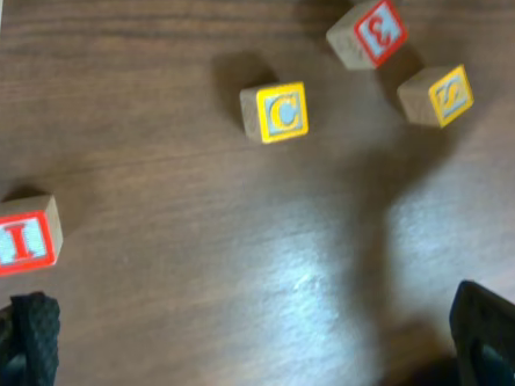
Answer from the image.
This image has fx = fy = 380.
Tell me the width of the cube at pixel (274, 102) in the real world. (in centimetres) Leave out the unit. 3.7
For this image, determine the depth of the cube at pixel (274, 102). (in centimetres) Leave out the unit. 21.5
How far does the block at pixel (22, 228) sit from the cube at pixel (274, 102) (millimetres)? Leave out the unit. 148
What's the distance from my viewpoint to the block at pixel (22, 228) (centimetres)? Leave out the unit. 18.8
